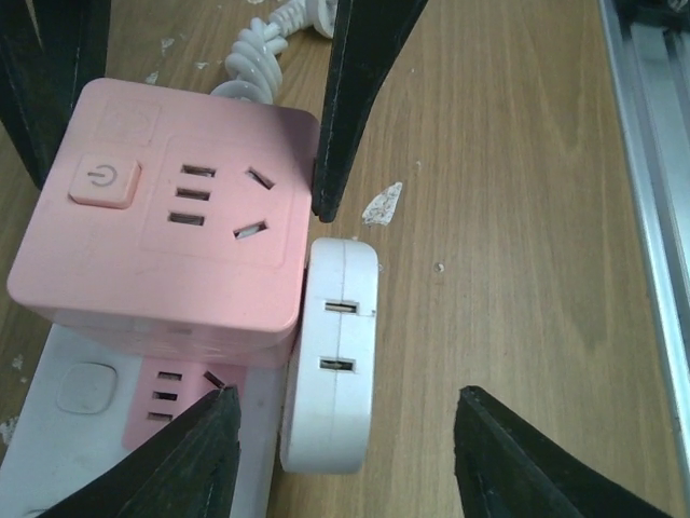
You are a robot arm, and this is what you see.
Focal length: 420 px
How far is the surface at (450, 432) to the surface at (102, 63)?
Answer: Looks like 6.9 in.
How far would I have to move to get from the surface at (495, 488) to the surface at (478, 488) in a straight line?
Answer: Around 0.4 in.
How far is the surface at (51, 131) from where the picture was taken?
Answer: It's roughly 3.8 in from the lens.
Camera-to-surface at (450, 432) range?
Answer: Roughly 6.7 in.
